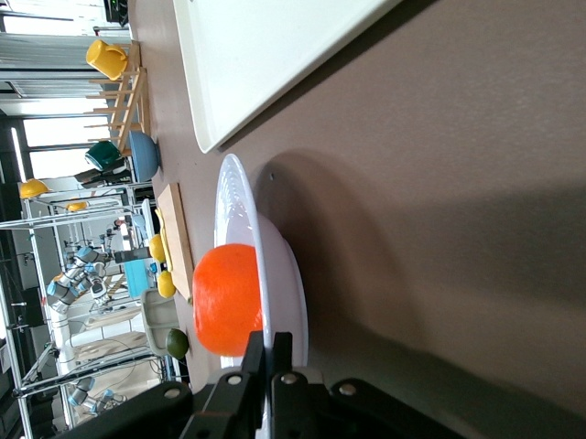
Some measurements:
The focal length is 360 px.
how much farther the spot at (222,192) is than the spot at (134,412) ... 176mm
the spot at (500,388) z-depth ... 114mm
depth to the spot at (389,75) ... 135mm
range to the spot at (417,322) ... 144mm
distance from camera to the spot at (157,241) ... 1019mm
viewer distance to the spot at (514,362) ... 109mm
